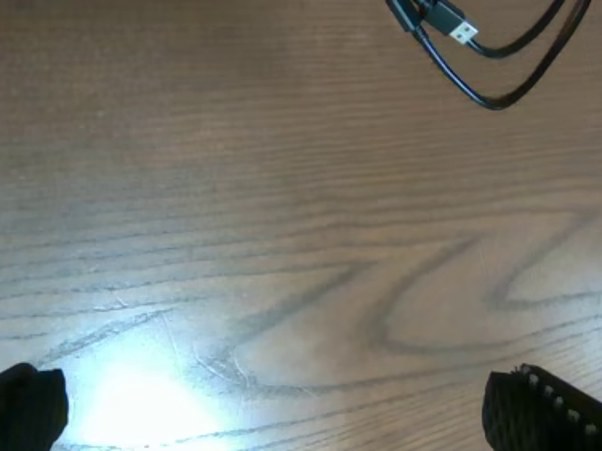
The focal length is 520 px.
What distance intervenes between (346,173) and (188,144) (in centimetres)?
9.0

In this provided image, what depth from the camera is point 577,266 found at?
15.08 inches

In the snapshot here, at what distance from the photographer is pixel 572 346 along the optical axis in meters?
0.39

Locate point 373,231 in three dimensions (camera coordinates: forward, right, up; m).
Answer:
(0.305, 0.042, -0.003)

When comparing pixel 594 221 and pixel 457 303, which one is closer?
pixel 457 303

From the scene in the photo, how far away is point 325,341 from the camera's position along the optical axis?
302 mm

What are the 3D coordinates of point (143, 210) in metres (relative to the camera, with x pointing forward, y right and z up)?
(0.248, -0.076, 0.007)

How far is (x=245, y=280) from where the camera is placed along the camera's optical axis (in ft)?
0.91

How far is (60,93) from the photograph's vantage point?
225mm

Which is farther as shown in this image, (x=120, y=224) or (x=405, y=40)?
(x=405, y=40)

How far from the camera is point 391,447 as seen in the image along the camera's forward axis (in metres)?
0.34

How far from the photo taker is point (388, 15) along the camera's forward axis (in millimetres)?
288

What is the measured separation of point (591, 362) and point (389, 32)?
0.30m

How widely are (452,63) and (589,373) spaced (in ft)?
0.87

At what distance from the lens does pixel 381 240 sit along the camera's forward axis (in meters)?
0.31

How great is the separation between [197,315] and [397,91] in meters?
0.17

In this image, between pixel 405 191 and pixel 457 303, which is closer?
pixel 405 191

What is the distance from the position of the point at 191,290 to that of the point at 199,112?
0.09 meters

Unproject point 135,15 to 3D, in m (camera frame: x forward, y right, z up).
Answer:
(0.233, -0.077, 0.097)

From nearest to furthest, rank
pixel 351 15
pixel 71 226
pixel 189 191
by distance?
1. pixel 71 226
2. pixel 189 191
3. pixel 351 15

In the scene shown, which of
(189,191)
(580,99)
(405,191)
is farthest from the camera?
(580,99)

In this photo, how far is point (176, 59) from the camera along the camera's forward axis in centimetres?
24.4
